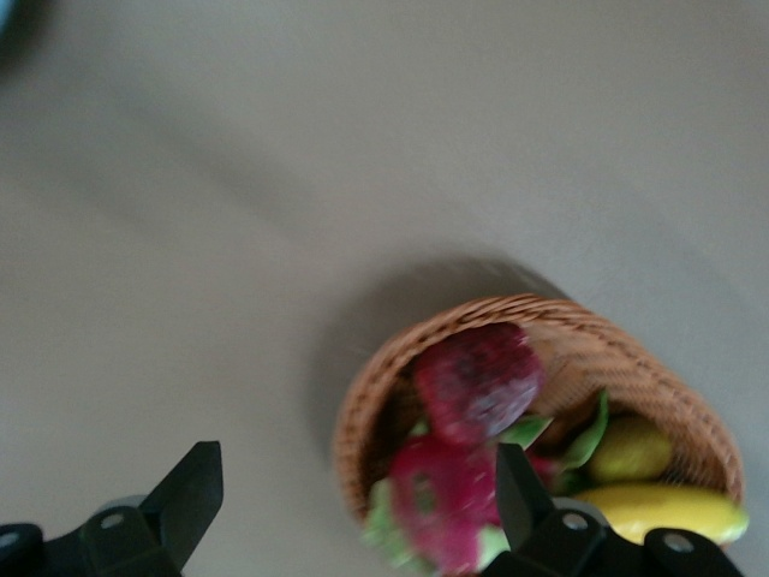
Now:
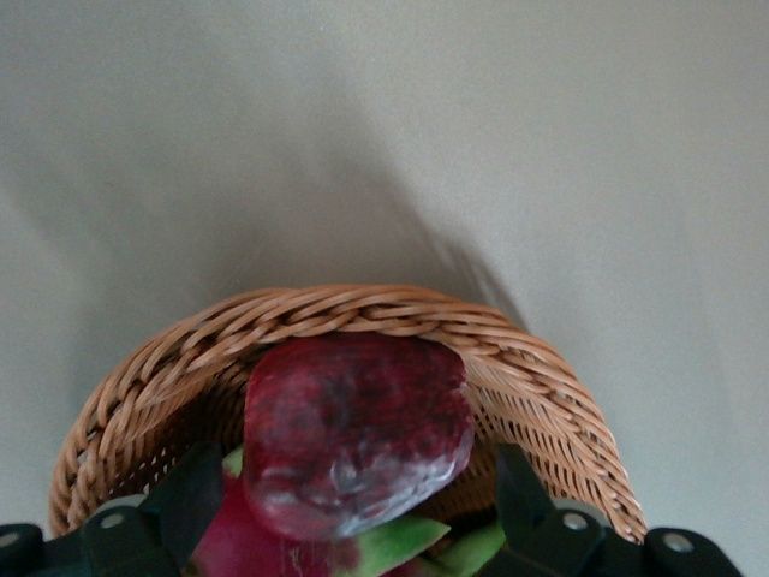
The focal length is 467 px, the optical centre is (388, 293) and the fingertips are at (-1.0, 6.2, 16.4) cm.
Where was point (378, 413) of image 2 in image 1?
[485, 366]
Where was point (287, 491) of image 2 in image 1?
[455, 419]
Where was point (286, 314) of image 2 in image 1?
[422, 336]
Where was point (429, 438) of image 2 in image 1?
[516, 370]
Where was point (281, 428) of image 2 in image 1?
[442, 390]
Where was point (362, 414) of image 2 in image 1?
[478, 369]
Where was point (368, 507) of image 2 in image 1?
[498, 415]
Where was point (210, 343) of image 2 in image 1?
[388, 365]
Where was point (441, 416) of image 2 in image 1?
[517, 358]
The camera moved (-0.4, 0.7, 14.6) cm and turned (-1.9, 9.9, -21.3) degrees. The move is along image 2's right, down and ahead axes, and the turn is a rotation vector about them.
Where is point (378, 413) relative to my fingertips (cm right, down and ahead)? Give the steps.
Same point in image 1: (485, 366)
Lens distortion: small
Corrected for the turn = (485, 366) rotated by (1.9, -9.9, 21.3) degrees = (375, 364)
Shift in y = 364 − 413 = -49 px
Pixels from centre = 364 − 293 = 71 px
Depth = (focal length × move down − pixels from centre × move ahead) / shift = (467 × 0.7 − 71 × 14.6) / (-49) = (326.9 − 1036.6) / (-49) = -709.7 / (-49) = 14.5 cm
Right of the camera = (x − centre x) × depth / focal length = (378 − 388) × 14.5 / 467 = -0.3 cm
Down from the camera = (y − centre y) × depth / focal length = (413 − 293) × 14.5 / 467 = 3.7 cm
Offset = (right, down, depth) − fingertips = (-0.3, 3.7, 14.5) − (-1.0, 6.2, 16.4) = (0.7, -2.5, -1.9) cm
Between the fingers? no
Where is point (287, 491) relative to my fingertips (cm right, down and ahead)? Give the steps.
Same point in image 1: (455, 419)
Lens distortion: small
Corrected for the turn = (455, 419) rotated by (1.9, -9.9, 21.3) degrees = (329, 403)
Shift in y = 403 − 491 = -88 px
Pixels from centre = 403 − 293 = 110 px
Depth = (focal length × move down − pixels from centre × move ahead) / shift = (467 × 0.7 − 110 × 14.6) / (-88) = (326.9 − 1606) / (-88) = -1279.1 / (-88) = 14.5 cm
Right of the camera = (x − centre x) × depth / focal length = (287 − 388) × 14.5 / 467 = -3.1 cm
Down from the camera = (y − centre y) × depth / focal length = (491 − 293) × 14.5 / 467 = 6.1 cm
Offset = (right, down, depth) − fingertips = (-3.1, 6.1, 14.5) − (-1.0, 6.2, 16.4) = (-2.1, -0.1, -1.9) cm
Between the fingers? maybe
